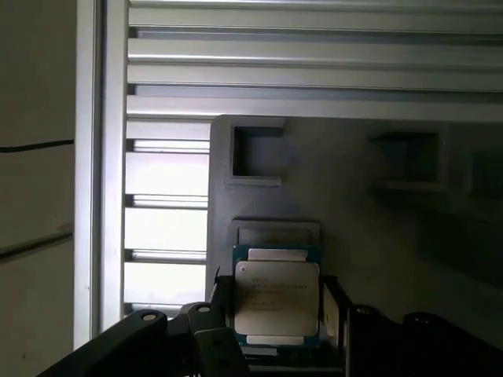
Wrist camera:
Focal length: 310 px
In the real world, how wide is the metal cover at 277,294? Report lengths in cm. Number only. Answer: 4.1
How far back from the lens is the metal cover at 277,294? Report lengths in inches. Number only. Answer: 6.1
